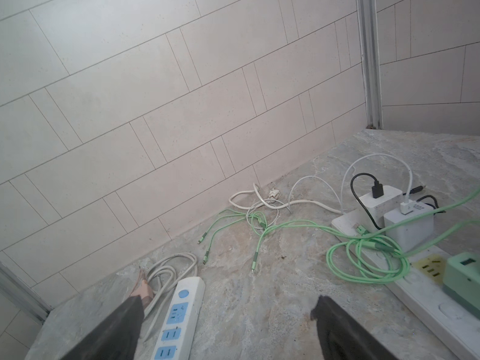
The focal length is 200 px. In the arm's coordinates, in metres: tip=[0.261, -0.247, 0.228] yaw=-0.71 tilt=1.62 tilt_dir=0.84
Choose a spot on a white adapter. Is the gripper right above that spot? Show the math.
White adapter: pixel (409, 234)
Where the gripper would land: below the picture
Error right in the picture: about 0.199 m
Error up in the picture: about 0.167 m
Picture right, in the arm's axes = (cos(yaw), sin(yaw)) = (cos(-0.71), sin(-0.71)) = (0.758, -0.652)
Picture up, in the arm's axes = (-sin(yaw), cos(yaw)) = (0.652, 0.758)
Move = error right * picture right + error up * picture up = 0.199 * (0.758, -0.652) + 0.167 * (0.652, 0.758) = (0.260, -0.003) m
Target = tip + move = (0.261, -0.247) + (0.260, -0.003) = (0.521, -0.250) m
Distance to move = sqrt(0.260^2 + (-0.003)^2) = 0.260 m
Lined up (within 0.02 m)? 0.260 >= 0.02, so no
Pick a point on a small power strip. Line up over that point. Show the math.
Small power strip: pixel (178, 331)
Where the gripper would land: below the picture
Error right in the picture: about -0.161 m
Error up in the picture: about 0.137 m
Picture right, in the arm's axes = (cos(yaw), sin(yaw)) = (cos(-0.71), sin(-0.71)) = (0.758, -0.652)
Picture up, in the arm's axes = (-sin(yaw), cos(yaw)) = (0.652, 0.758)
Move = error right * picture right + error up * picture up = -0.161 * (0.758, -0.652) + 0.137 * (0.652, 0.758) = (-0.033, 0.209) m
Target = tip + move = (0.261, -0.247) + (-0.033, 0.209) = (0.228, -0.038) m
Distance to move = sqrt((-0.033)^2 + 0.209^2) = 0.212 m
Lined up to begin with (within 0.02 m)? 0.212 >= 0.02, so no
